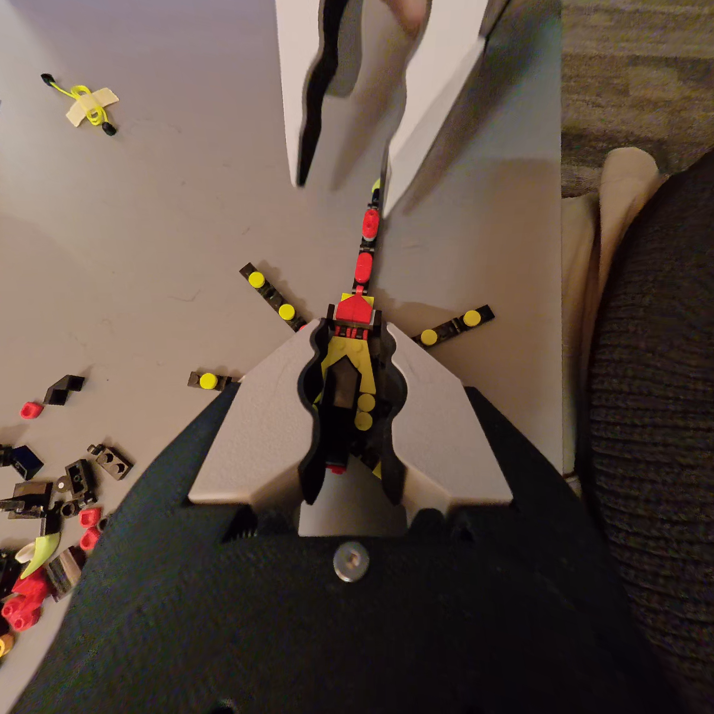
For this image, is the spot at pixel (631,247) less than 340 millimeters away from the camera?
Yes.
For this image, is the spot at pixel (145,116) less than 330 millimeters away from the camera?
Yes.
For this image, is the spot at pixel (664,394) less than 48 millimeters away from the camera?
No.
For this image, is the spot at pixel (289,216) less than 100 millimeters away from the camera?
No.
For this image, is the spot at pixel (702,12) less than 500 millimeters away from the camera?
No.
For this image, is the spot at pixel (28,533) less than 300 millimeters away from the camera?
Yes.
